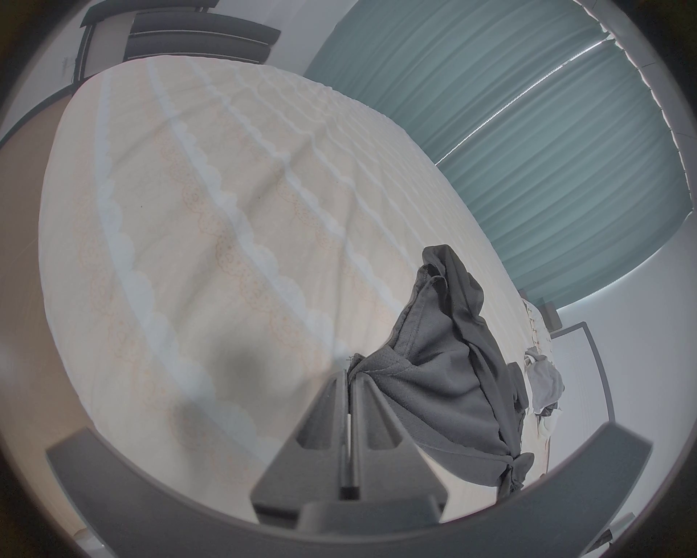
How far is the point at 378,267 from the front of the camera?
18.6 centimetres

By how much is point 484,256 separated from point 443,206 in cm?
28.7

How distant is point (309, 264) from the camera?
139 mm

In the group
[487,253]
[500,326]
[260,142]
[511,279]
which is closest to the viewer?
[260,142]

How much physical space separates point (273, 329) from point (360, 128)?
1.640 feet

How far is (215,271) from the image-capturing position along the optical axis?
0.095 m

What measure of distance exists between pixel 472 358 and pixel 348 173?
0.300 meters

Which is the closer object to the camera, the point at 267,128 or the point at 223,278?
the point at 223,278

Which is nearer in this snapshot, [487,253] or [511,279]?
[487,253]

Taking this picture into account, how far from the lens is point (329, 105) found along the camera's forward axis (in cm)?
35.1

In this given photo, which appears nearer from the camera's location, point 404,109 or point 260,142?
point 260,142

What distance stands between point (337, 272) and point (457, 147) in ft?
5.302

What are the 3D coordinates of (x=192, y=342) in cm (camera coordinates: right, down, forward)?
(-7.7, 3.2, 7.5)

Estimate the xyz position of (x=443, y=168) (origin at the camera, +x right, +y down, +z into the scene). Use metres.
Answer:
(0.760, -0.879, 1.265)

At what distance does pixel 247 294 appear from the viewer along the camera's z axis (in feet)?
0.337

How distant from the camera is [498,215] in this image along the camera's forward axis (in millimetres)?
1197

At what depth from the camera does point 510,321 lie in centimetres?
51.9

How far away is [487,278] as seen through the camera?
0.491 meters

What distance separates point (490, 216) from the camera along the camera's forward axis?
1238 millimetres

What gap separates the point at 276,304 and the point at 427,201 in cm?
42.2

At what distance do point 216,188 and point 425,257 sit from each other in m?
0.247

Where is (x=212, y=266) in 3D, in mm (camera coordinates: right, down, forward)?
(-78, -7, 95)

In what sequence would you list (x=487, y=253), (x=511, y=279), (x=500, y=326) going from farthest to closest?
(x=511, y=279), (x=487, y=253), (x=500, y=326)
